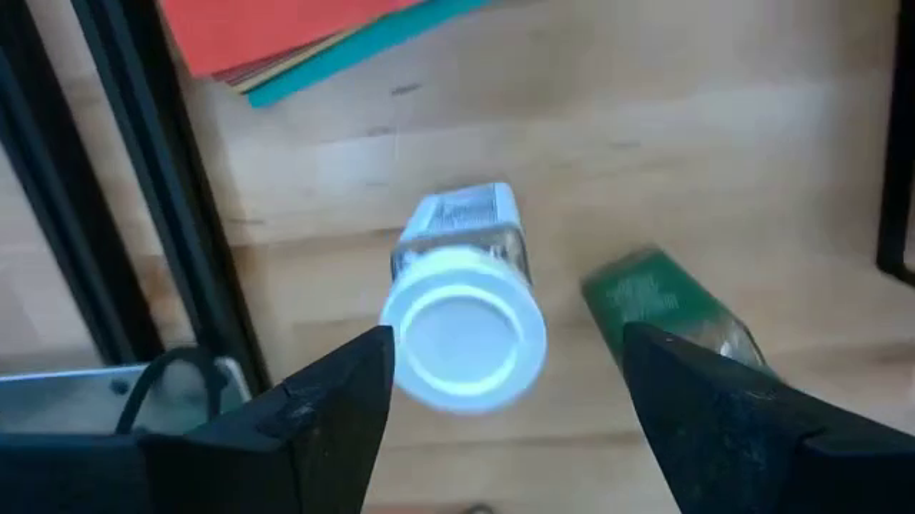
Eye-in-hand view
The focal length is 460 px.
<question>With left and right reversed by mistake, which of the white-lidded spice jar seen at (461, 340) or the green spice jar seen at (661, 301) would be picked as 'the one on the right'?</question>
<answer>The white-lidded spice jar.</answer>
<question>Horizontally speaking, is the white-lidded spice jar seen at (461, 340) between the green spice jar seen at (661, 301) and the right edge of the image?</question>
<answer>No.</answer>
<question>Imagine walking toward the camera from a point far beyond both objects along its line of sight. Which would you reach second, the white-lidded spice jar seen at (461, 340) or the green spice jar seen at (661, 301)?</question>
<answer>The white-lidded spice jar.</answer>
